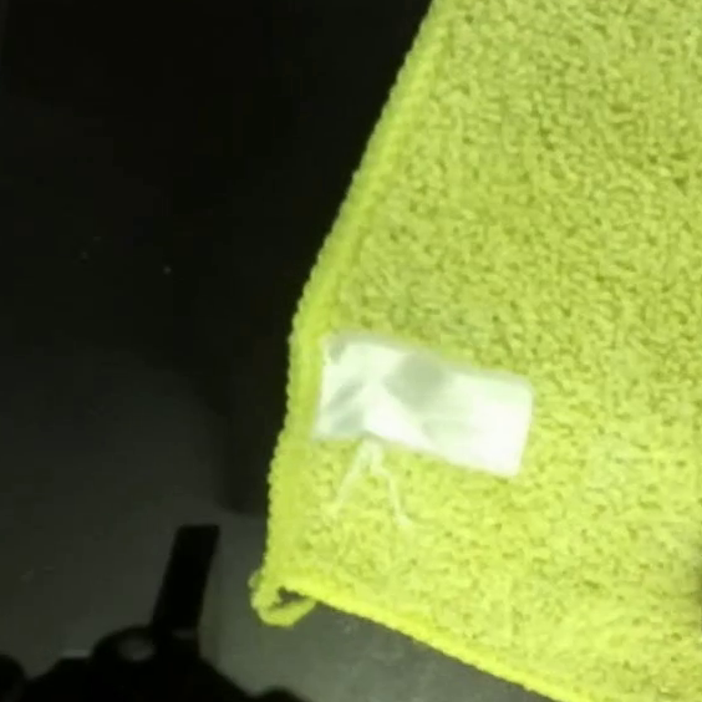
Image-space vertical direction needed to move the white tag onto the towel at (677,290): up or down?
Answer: Up.
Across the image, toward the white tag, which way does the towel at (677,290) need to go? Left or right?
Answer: Left.
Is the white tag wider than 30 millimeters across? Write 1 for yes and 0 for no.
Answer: 0
